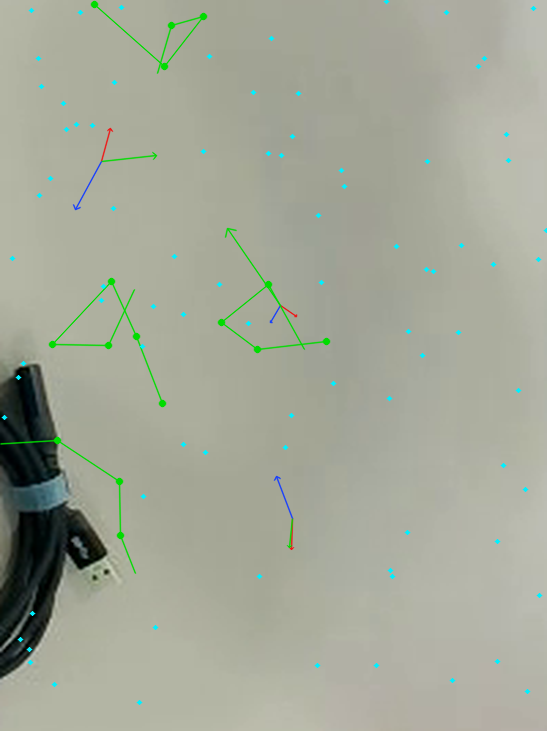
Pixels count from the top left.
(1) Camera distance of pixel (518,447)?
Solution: 58.0 centimetres
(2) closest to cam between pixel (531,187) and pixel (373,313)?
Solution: pixel (373,313)
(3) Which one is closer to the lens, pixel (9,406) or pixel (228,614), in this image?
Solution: pixel (9,406)
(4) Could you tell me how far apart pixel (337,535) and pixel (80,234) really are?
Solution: 19.5 centimetres
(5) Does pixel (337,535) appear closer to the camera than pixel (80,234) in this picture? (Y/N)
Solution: N
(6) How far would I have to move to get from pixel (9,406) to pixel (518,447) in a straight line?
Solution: 32.1 centimetres
